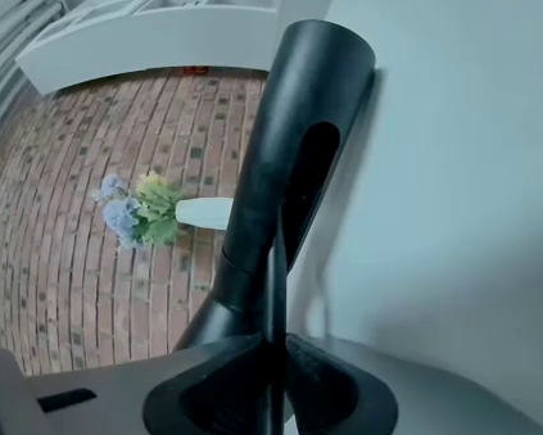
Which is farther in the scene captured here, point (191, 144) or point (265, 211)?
point (191, 144)

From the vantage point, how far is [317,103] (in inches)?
2.75

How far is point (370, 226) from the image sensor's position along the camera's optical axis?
0.073m

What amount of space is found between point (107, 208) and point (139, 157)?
1.095 ft

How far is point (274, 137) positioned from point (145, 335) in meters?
0.608

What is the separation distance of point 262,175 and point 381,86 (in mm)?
68

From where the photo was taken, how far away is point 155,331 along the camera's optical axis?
43.4cm

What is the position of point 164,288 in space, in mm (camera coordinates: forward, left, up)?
(478, 298, -189)

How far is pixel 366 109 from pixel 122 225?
1.430 ft

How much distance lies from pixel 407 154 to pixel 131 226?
0.447 meters

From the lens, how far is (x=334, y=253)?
9.5 cm

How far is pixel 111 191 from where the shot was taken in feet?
1.097

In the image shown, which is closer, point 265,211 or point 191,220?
point 265,211

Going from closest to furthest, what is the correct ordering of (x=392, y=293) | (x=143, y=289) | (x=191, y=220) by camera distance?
(x=392, y=293) → (x=191, y=220) → (x=143, y=289)

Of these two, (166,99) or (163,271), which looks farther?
(166,99)

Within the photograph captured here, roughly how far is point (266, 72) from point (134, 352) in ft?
3.827

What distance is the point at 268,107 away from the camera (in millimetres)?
77

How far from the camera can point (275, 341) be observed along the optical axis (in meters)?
0.091

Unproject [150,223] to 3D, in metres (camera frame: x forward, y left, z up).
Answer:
(0.369, 0.250, -0.008)

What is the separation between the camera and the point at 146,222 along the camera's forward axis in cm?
36.3

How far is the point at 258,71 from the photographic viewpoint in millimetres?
801

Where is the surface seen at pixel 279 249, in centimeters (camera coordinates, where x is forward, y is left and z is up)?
(10.2, -0.4, -1.7)

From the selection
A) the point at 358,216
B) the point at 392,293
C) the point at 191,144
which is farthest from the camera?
the point at 191,144
